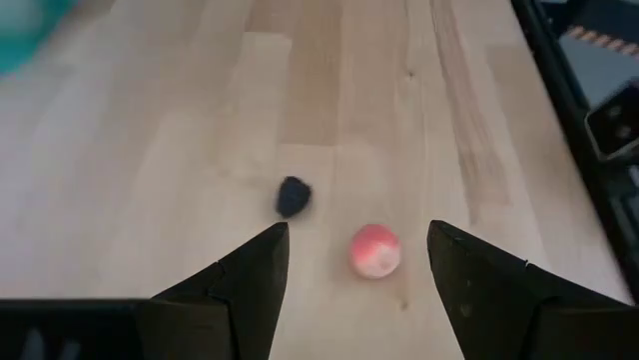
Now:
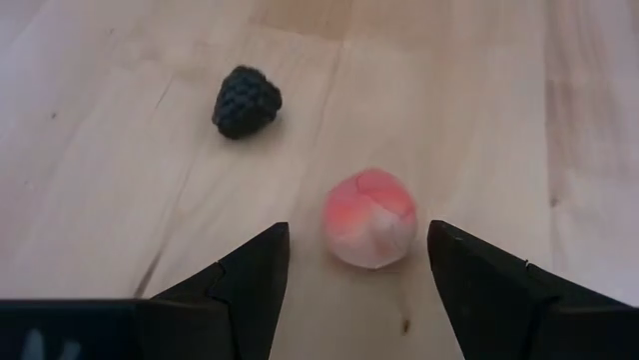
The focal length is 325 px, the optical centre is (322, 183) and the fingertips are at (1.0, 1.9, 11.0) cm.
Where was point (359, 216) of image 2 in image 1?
[369, 250]
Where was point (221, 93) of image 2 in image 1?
[280, 193]
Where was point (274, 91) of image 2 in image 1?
[306, 187]
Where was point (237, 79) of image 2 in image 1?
[288, 184]
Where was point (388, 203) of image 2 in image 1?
[384, 242]
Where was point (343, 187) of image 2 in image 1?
[358, 235]
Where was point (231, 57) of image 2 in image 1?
[271, 167]
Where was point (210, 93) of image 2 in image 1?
[267, 192]
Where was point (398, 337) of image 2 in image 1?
[399, 313]
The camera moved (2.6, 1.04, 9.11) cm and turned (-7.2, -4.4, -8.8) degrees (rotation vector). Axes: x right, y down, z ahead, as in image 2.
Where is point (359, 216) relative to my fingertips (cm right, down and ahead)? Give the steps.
Match in image 1: (369, 250)
Lens distortion: small
With the camera's turn undone = (369, 250) rotated by (7.2, 4.4, 8.8) degrees = (386, 217)
Disparity in x = 386 - 359 = 27 px
Pixels from centre = 386 - 322 = 64 px
Depth = (focal length * move right - pixels from centre * move ahead) / disparity = (325 * 2.6 - 64 * 9.11) / 27 = (845 - 583.04) / 27 = 261.96 / 27 = 9.7 cm
Right of the camera = (x - centre x) * depth / focal length = (359 - 322) * 9.7 / 325 = 1.1 cm
Down from the camera = (y - centre y) * depth / focal length = (216 - 183) * 9.7 / 325 = 1.0 cm
Offset = (right, down, depth) - fingertips = (1.1, 1.0, 9.7) - (1.0, 1.9, 11.0) = (0.1, -0.9, -1.3) cm
Would the fingertips close on that exact spot? maybe
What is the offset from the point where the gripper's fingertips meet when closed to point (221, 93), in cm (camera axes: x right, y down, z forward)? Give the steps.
Match in image 1: (280, 193)
Lens distortion: small
With the camera's turn undone = (280, 193) rotated by (7.2, 4.4, 8.8) degrees = (307, 148)
Disparity in x = 307 - 221 = 86 px
Pixels from centre = 307 - 322 = -15 px
Depth = (focal length * move right - pixels from centre * move ahead) / disparity = (325 * 2.6 - (-15) * 9.11) / 86 = (845 - (-136.65)) / 86 = 981.65 / 86 = 11.4 cm
Right of the camera = (x - centre x) * depth / focal length = (221 - 322) * 11.4 / 325 = -3.5 cm
Down from the camera = (y - centre y) * depth / focal length = (93 - 183) * 11.4 / 325 = -3.2 cm
Offset = (right, down, depth) - fingertips = (-3.5, -3.2, 11.4) - (1.0, 1.9, 11.0) = (-4.5, -5.1, 0.4) cm
Would the fingertips close on that exact spot? no
